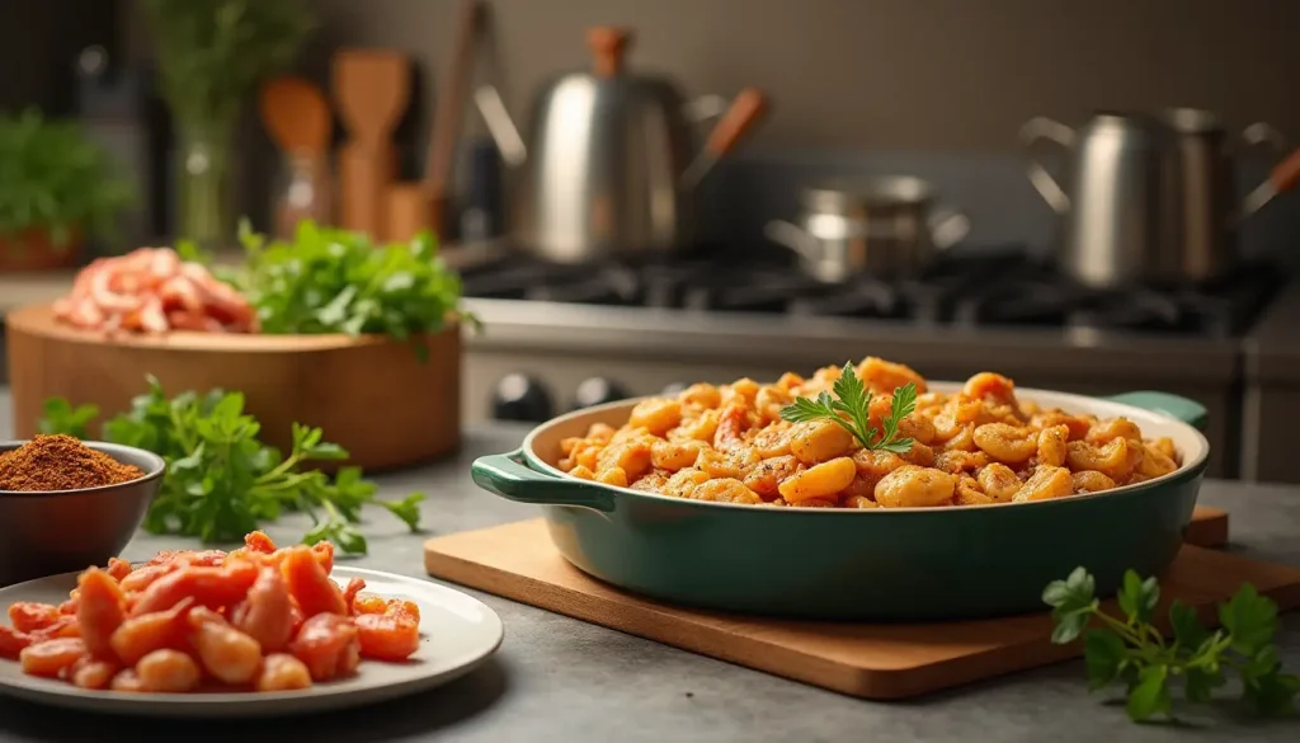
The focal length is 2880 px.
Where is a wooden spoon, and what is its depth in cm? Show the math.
Pixel: (370, 131)
Opposite edges: (364, 230), (373, 50)
Span in the image = √((373 - 364)² + (230 - 50)²) = 180 px
True span ≈ 17.5 cm
Depth = focal length × true span / span in the image = 2880 × 17.5 / 180 = 280.0 cm
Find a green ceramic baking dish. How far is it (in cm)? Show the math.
Pixel: (862, 539)
Opposite edges: (483, 487), (1190, 518)
Span in the image = √((1190 - 483)² + (518 - 487)²) = 708 px
True span ≈ 32.8 cm
Depth = focal length × true span / span in the image = 2880 × 32.8 / 708 = 133.4 cm
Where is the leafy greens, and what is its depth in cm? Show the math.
Pixel: (232, 469)
Opposite edges: (46, 409), (415, 528)
Span in the image = √((415 - 46)² + (528 - 409)²) = 388 px
True span ≈ 20.6 cm
Depth = focal length × true span / span in the image = 2880 × 20.6 / 388 = 152.9 cm
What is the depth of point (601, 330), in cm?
227.2
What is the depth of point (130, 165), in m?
2.795
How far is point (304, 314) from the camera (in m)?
1.692
